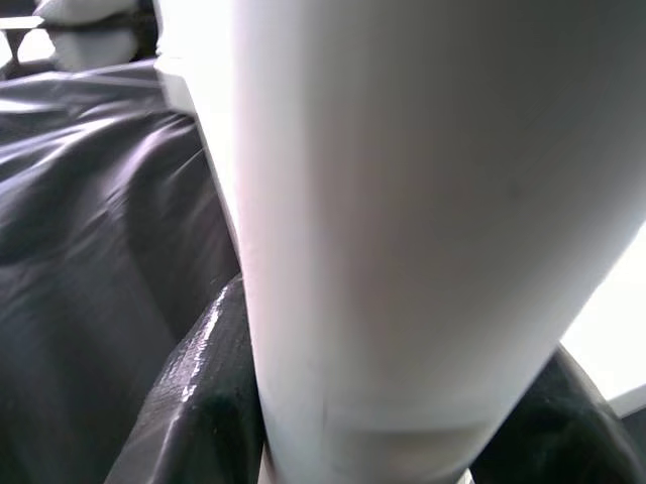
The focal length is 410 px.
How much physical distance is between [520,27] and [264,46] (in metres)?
0.028

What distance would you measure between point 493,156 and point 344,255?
2.2 centimetres

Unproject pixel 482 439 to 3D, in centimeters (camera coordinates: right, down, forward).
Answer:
(2.4, 3.1, 6.2)

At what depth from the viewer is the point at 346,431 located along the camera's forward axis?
0.057 metres

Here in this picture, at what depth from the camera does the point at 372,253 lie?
55 mm

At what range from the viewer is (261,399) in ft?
0.206

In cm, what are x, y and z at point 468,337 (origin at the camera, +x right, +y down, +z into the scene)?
(2.1, 1.5, 5.8)

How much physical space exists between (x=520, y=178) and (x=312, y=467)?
0.050m

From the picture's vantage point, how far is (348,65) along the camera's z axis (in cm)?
4.7

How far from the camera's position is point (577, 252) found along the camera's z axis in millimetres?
55

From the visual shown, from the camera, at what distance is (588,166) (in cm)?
4.9

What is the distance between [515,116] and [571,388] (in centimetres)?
4.3

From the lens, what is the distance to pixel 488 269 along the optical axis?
0.054 meters

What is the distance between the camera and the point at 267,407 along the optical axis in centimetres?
6.2

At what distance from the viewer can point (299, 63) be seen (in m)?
0.048

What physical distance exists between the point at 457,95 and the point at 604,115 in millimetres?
16

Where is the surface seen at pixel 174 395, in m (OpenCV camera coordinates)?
(-0.020, 0.022, 0.057)
